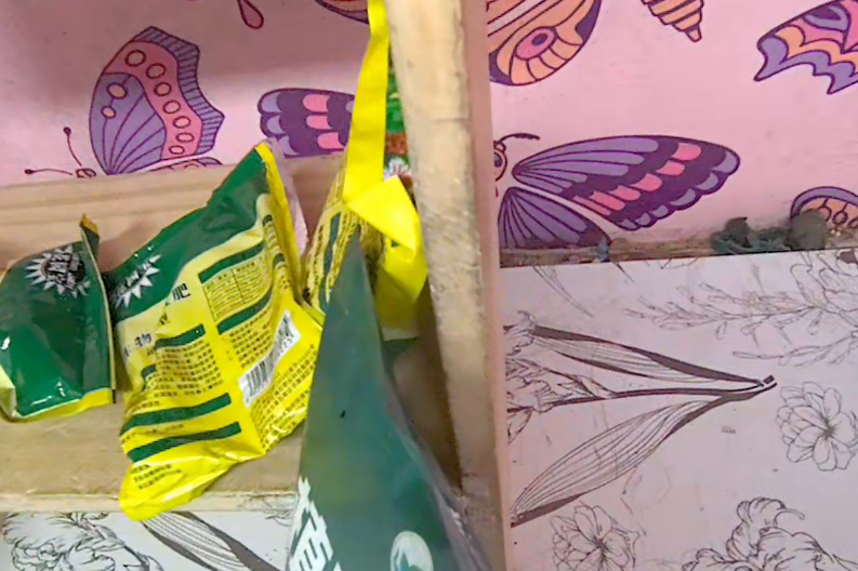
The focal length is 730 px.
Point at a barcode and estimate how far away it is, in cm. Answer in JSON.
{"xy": [255, 382], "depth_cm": 28.0}
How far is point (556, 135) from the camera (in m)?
0.577
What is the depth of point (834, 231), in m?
0.606
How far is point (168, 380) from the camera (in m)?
0.288
